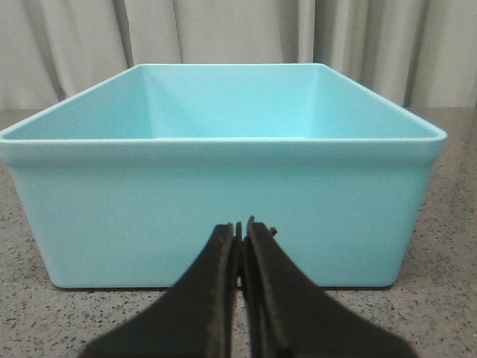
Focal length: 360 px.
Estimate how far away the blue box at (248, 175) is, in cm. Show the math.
Actual size ≈ 22.0 cm
Endpoints: (13, 176), (428, 175)
Size in the image = √((428 − 13)² + (176 − 175)²) = 415 px
Distance from the camera = focal length × actual size ÷ size in the image = 360 × 22.0 ÷ 415 = 19.1 cm
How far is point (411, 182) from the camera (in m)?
0.195
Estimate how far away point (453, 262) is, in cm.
25.7
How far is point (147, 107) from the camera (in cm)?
48.4
